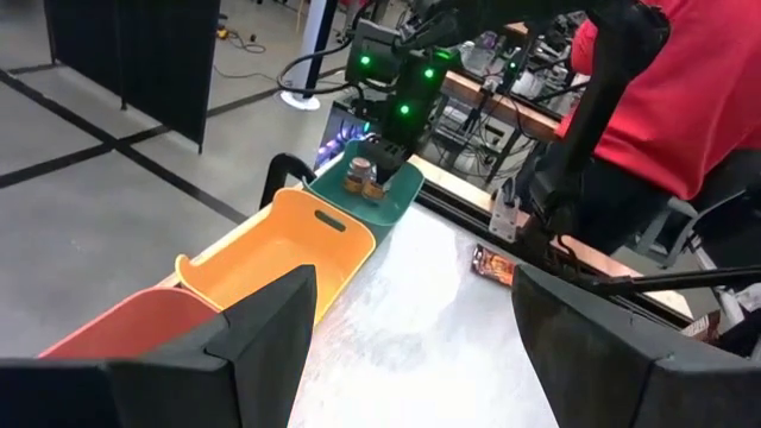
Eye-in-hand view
How far from the camera would you say the yellow plastic bin located at 307,233 is? Measure in m. A rough figure will do.
Answer:
0.51
Are my fingertips within 0.2 m of the orange plastic bin located at 159,313? Reply YES or NO.
Answer:
NO
Need the left-right offset of the yellow plastic bin located at 307,233 wrt the fingertips. Measure in m. A rough figure will do. Use signs: + is right.
Answer:
-0.11
